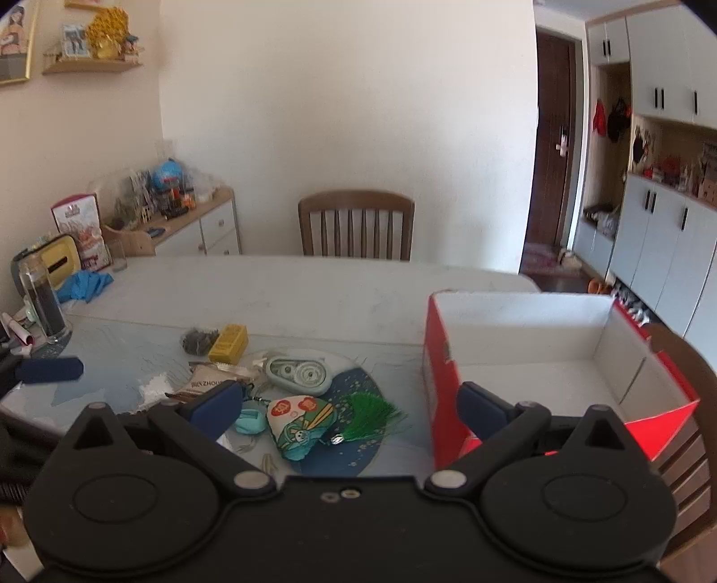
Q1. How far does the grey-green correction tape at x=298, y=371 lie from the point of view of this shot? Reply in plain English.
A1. The distance from the camera to the grey-green correction tape at x=298, y=371 is 40.6 centimetres.

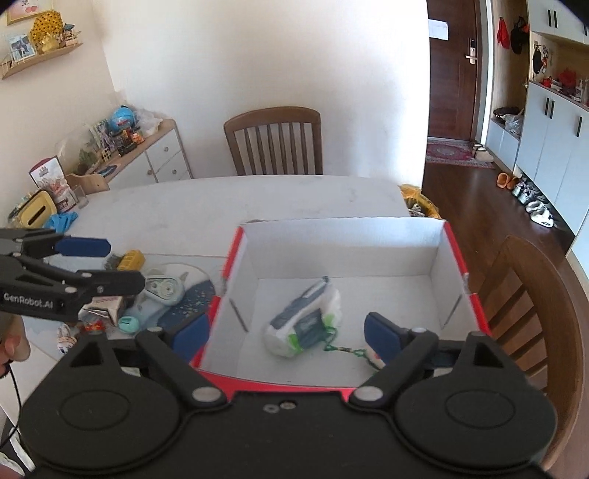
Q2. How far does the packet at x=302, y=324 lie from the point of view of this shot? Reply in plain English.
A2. The distance from the camera to the packet at x=302, y=324 is 31.5 centimetres.

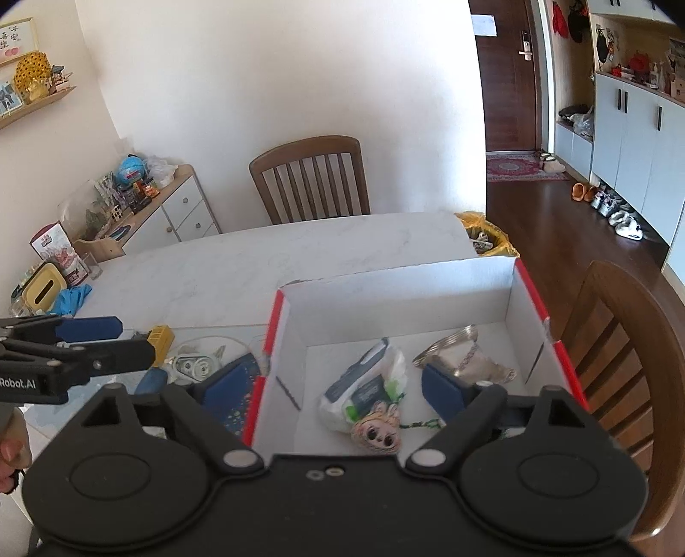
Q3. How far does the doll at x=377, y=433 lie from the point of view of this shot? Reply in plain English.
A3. The distance from the camera to the doll at x=377, y=433 is 29.2 centimetres.

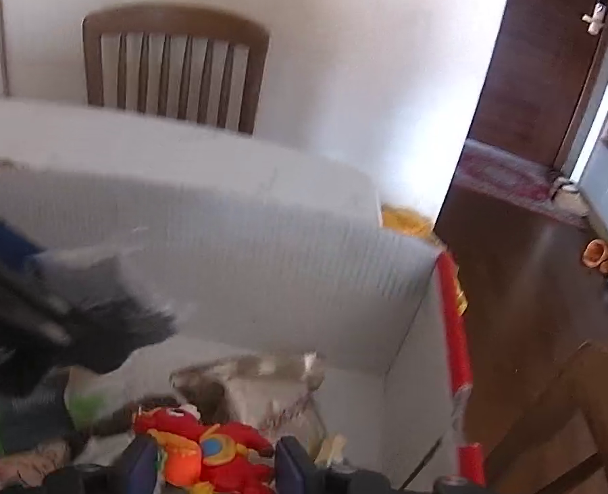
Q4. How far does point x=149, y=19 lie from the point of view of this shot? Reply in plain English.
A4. The distance from the camera to point x=149, y=19 is 107.8 centimetres.

